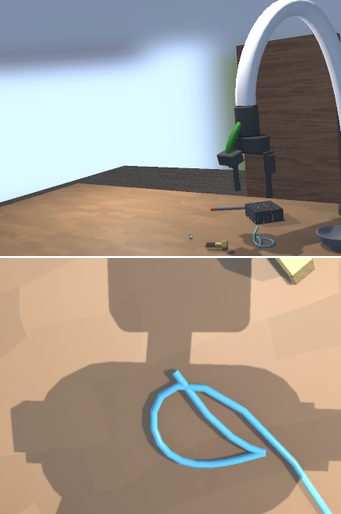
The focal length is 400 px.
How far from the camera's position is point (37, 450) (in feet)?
0.685

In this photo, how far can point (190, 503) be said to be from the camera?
8.23 inches

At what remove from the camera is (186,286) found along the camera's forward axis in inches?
7.08

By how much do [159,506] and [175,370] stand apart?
0.073 meters

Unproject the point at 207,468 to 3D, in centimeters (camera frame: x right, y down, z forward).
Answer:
(1.8, 4.1, 20.0)

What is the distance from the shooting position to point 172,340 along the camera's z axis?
0.187 metres

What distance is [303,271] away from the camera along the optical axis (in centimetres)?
15.9

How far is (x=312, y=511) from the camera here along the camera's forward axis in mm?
204

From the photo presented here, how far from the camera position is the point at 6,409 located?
204mm

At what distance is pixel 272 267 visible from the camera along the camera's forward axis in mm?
174

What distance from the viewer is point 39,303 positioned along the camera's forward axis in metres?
0.189

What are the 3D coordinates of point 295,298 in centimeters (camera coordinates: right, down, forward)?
(5.7, -4.0, 17.6)

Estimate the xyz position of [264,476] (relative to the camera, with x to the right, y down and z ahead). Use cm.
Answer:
(4.8, 4.5, 20.1)
